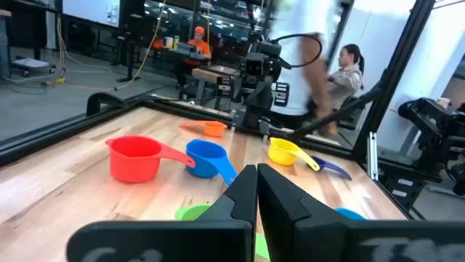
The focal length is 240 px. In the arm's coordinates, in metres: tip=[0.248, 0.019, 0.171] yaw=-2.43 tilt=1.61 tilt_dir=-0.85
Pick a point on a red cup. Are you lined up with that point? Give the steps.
Red cup: pixel (138, 151)
Spot straight below the gripper: below the image
Offset right in the image ≈ -0.153 m
Offset up in the image ≈ 0.300 m
Image right, in the arm's axes = (cos(yaw), sin(yaw)) = (cos(-2.43), sin(-2.43)) = (-0.757, -0.653)
Image up, in the arm's axes = (-sin(yaw), cos(yaw)) = (0.653, -0.757)
Move = offset right * image right + offset up * image up = -0.153 * (-0.757, -0.653) + 0.300 * (0.653, -0.757) = (0.312, -0.127) m
Goal = tip + move = (0.248, 0.019) + (0.312, -0.127) = (0.560, -0.108) m
Length of the move = sqrt(0.312^2 + (-0.127)^2) = 0.337 m
Lined up (within 0.02 m)? 0.337 >= 0.02, so no
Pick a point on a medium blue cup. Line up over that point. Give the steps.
Medium blue cup: pixel (212, 152)
Spot straight below the gripper: below the image
Offset right in the image ≈ -0.021 m
Offset up in the image ≈ 0.359 m
Image right, in the arm's axes = (cos(yaw), sin(yaw)) = (cos(-2.43), sin(-2.43)) = (-0.757, -0.653)
Image up, in the arm's axes = (-sin(yaw), cos(yaw)) = (0.653, -0.757)
Move = offset right * image right + offset up * image up = -0.021 * (-0.757, -0.653) + 0.359 * (0.653, -0.757) = (0.250, -0.258) m
Goal = tip + move = (0.248, 0.019) + (0.250, -0.258) = (0.498, -0.239) m
Length of the move = sqrt(0.250^2 + (-0.258)^2) = 0.359 m
Already lined up (within 0.02 m)? 0.359 >= 0.02, so no
